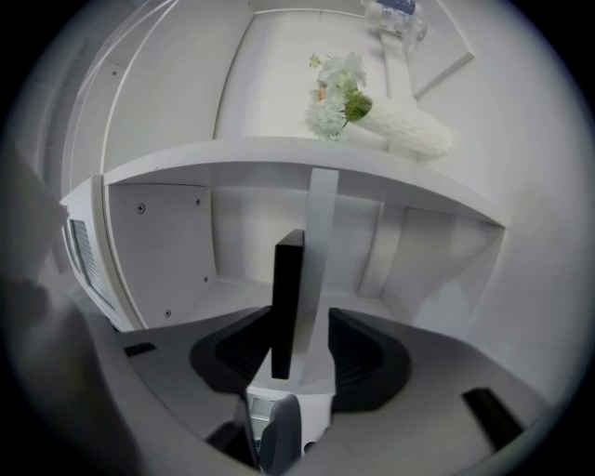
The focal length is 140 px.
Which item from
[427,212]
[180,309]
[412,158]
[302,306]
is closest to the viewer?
[302,306]

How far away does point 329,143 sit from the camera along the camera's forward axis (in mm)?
65

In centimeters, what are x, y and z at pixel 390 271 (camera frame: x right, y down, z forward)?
(24.9, 9.3, 33.9)

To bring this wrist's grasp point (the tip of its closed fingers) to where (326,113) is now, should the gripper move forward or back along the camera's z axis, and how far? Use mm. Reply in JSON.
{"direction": "forward", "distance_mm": 27}

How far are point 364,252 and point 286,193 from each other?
244mm

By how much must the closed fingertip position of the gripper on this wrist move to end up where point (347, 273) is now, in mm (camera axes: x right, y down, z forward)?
(136, 46, 250)

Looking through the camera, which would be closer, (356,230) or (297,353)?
(297,353)

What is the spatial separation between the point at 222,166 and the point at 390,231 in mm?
370

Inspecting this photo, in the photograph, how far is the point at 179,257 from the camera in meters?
0.216

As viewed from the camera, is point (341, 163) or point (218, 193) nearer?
point (341, 163)

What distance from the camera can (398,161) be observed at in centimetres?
6.5

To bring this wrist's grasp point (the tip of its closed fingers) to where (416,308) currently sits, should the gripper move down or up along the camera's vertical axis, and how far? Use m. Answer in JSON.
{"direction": "down", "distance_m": 0.093}

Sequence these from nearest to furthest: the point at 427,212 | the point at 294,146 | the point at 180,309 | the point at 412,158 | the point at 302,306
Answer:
the point at 294,146, the point at 302,306, the point at 180,309, the point at 427,212, the point at 412,158

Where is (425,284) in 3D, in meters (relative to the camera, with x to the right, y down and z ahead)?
(0.247, 0.092, 0.211)

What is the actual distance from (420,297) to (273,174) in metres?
0.333

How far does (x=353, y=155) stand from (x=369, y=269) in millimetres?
345

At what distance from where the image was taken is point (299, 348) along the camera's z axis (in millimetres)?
95

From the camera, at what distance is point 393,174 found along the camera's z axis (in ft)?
0.221

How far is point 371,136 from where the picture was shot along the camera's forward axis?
26.4cm

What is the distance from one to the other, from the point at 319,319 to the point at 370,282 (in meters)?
0.178

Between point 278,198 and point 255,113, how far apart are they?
21.8 cm

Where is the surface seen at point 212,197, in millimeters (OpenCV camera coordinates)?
(-218, -99, 316)

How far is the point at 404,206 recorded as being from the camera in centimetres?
30.0

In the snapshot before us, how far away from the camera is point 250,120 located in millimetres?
267

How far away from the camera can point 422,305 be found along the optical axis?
0.206 m

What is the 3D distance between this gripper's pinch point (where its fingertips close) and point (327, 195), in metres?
0.085
